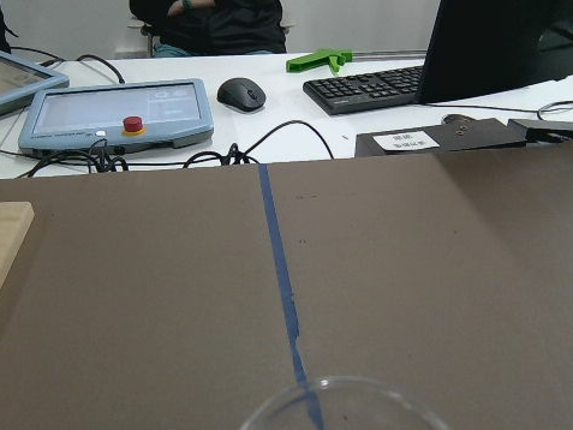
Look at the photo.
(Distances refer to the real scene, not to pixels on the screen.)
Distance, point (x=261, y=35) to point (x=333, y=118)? ~95.0 cm
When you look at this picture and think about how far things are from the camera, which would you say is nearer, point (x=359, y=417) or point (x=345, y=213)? Point (x=359, y=417)
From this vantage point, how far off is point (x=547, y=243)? ~52.3 cm
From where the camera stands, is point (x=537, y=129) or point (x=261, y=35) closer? Point (x=537, y=129)
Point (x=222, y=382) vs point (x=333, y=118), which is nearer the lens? Point (x=222, y=382)
